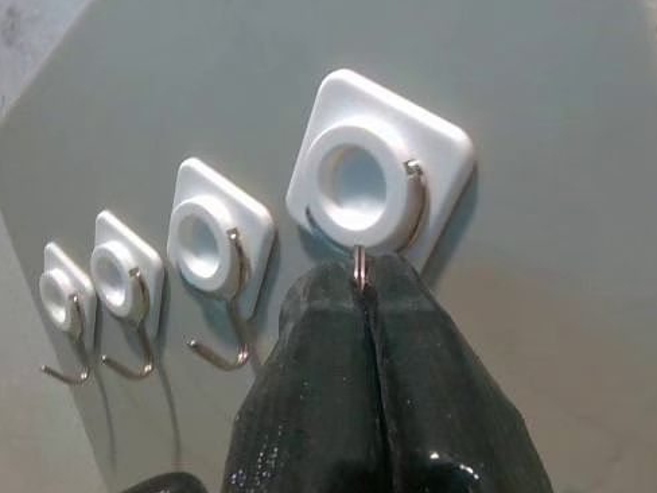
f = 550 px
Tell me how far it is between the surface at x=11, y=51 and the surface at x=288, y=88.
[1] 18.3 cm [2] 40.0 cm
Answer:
1
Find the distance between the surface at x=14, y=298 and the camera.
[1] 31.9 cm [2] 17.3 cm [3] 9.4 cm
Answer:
1
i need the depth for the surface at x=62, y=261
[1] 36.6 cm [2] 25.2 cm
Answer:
2
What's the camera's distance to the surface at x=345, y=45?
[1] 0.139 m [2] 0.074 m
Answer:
1
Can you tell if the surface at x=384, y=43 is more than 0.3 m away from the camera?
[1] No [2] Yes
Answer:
1
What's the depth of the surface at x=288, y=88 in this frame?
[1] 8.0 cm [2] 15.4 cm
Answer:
2
